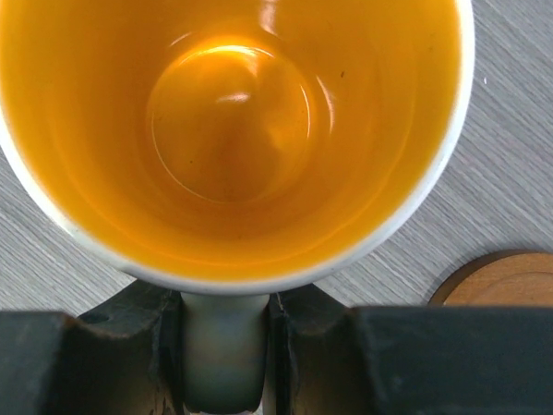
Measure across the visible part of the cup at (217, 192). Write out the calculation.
Physical size ≈ 7.2 cm
Edge pixels: (27, 192), (428, 192)
Size in pixels = 428 − 27 = 401 px
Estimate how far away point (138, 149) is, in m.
0.141
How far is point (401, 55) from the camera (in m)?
0.089
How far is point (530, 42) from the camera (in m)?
0.202
